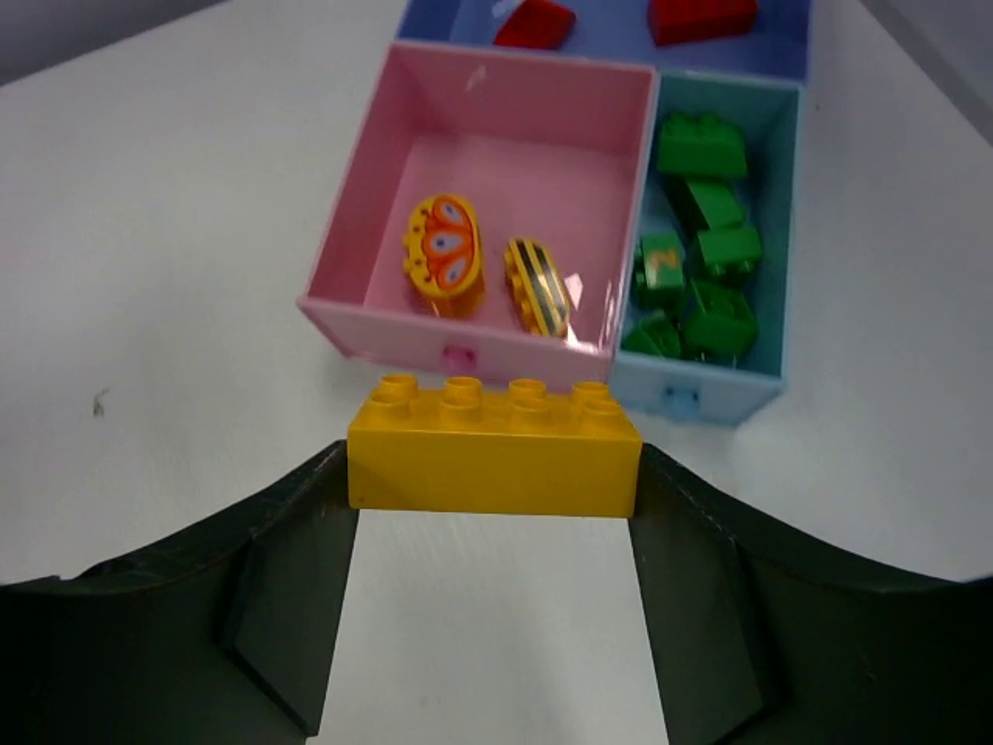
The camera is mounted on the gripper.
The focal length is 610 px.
**Starting at the middle of the photo, does the path to the green brick at [694, 146] head away from or towards the right border?**
towards

**From the viewpoint of someone facing the lens, which side is the yellow brick at [456, 449] on when compared to the green brick at [694, 146], left or right?**
right

**Moving the green brick at [694, 146] and the yellow brick at [456, 449] only sideways so that one eclipses the other as seen from the camera, which does the eclipsing, the green brick at [694, 146] or the yellow brick at [456, 449]?**
the yellow brick

